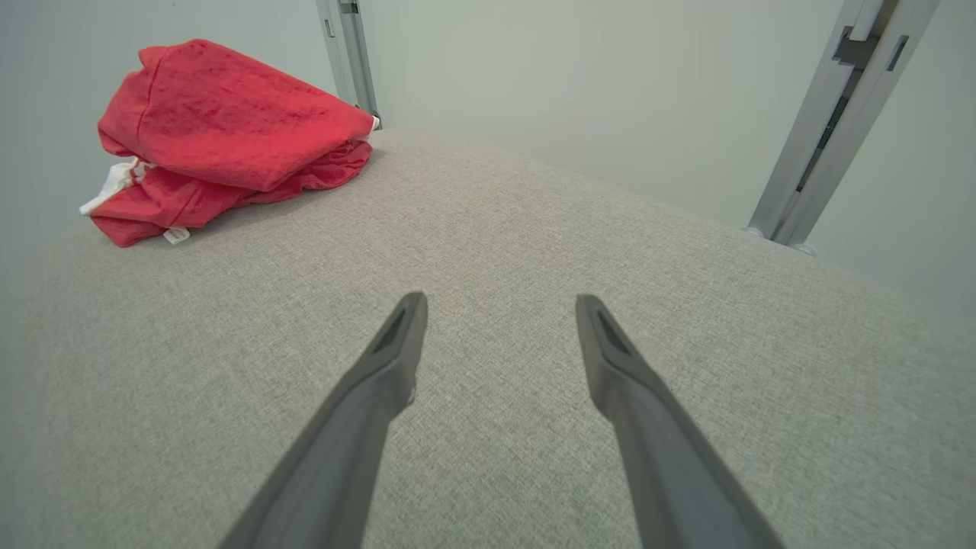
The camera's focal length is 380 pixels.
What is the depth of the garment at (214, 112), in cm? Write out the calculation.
Physical size ≈ 13.0 cm
Endpoints: (195, 40), (239, 206)
Apparent size = √((239 - 195)² + (206 - 40)²) = 172 px
Depth = focal length × physical size / apparent size = 380 × 13.0 / 172 = 28.7 cm
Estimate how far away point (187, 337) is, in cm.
22.3
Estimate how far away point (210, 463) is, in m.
0.164
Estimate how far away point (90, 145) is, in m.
0.632
